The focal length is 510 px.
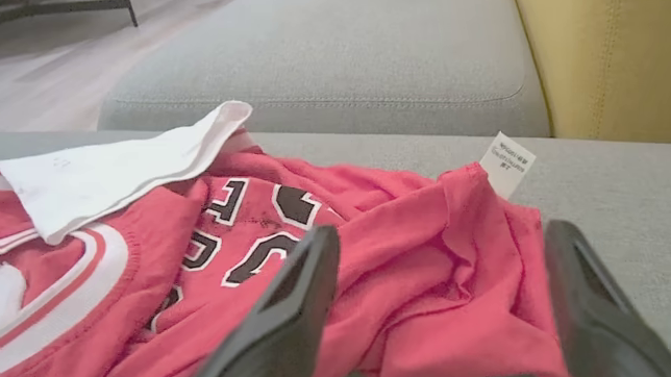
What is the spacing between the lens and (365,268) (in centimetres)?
21.2

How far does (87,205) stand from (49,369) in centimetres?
12.1

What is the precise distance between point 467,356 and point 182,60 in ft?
2.030

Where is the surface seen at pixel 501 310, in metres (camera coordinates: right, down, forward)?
(0.062, 0.047, 0.186)

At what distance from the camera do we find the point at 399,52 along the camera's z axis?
0.645 metres

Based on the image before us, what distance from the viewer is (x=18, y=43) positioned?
231.3cm

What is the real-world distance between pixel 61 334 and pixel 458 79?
488mm

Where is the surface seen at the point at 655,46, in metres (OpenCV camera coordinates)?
(0.294, -0.133, 0.432)

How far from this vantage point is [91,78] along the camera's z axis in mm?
1815

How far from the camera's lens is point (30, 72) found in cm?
195.0

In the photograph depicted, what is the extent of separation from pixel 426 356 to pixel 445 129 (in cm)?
42.0

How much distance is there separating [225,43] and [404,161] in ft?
1.430

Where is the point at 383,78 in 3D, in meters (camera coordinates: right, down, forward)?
(0.057, -0.129, 0.607)

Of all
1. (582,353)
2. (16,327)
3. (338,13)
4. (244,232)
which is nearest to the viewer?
(582,353)

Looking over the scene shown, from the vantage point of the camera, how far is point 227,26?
79.6 centimetres

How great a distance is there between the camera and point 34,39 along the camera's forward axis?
2321 mm

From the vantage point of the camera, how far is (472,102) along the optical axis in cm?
57.3

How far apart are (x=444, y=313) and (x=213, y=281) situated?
108 mm

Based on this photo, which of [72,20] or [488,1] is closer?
[488,1]

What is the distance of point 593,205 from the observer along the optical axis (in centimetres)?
29.5

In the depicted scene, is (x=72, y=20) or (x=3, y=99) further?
(x=72, y=20)

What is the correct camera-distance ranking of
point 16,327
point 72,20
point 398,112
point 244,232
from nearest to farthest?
point 16,327 → point 244,232 → point 398,112 → point 72,20

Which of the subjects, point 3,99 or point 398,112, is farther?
point 3,99
